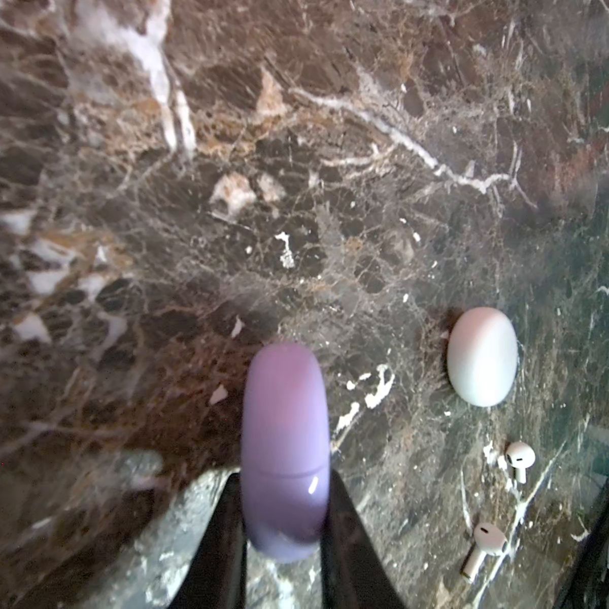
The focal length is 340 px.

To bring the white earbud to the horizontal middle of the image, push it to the left.
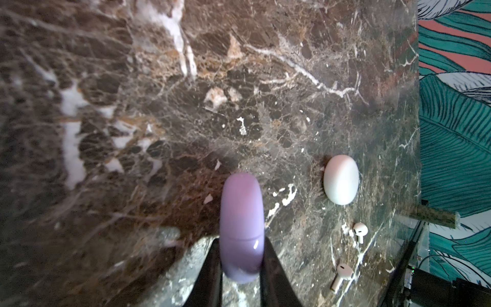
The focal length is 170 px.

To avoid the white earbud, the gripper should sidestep left.
